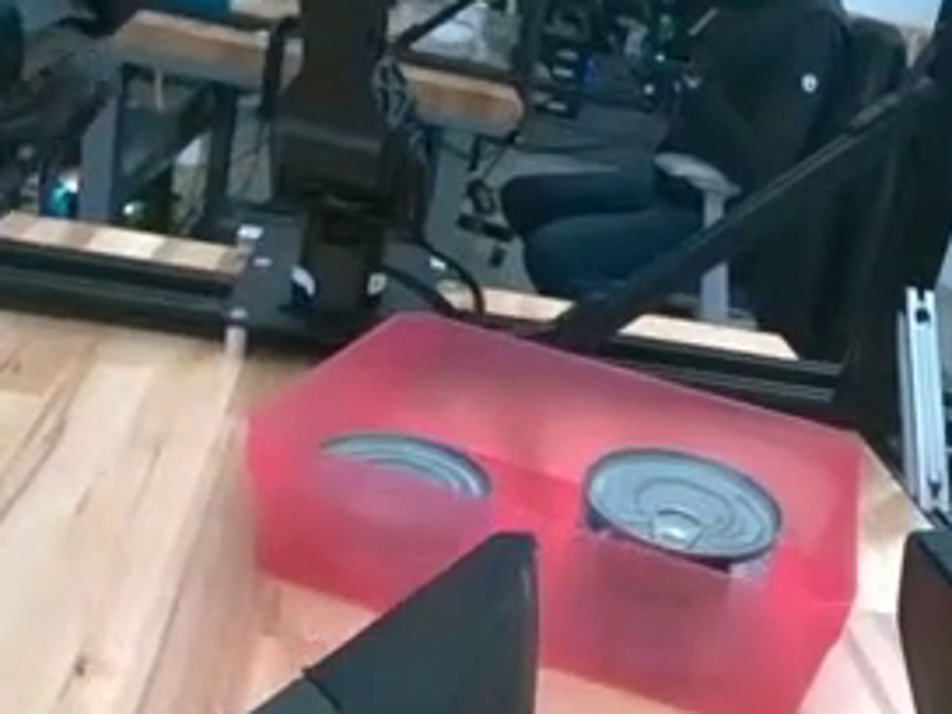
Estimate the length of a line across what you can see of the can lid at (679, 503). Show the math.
Physical size ≈ 8.2 cm
Edge pixels: (588, 477), (777, 531)
Apparent size = √((777 − 588)² + (531 − 477)²) = 197 px
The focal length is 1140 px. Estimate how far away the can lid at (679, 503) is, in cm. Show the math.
Depth = focal length × physical size / apparent size = 1140 × 8.2 / 197 = 47.5 cm
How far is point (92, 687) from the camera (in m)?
0.393
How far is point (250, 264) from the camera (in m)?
0.738
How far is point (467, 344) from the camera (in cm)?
62.1
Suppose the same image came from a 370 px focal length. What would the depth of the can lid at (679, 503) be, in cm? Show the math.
Depth = focal length × physical size / apparent size = 370 × 8.2 / 197 = 15.4 cm
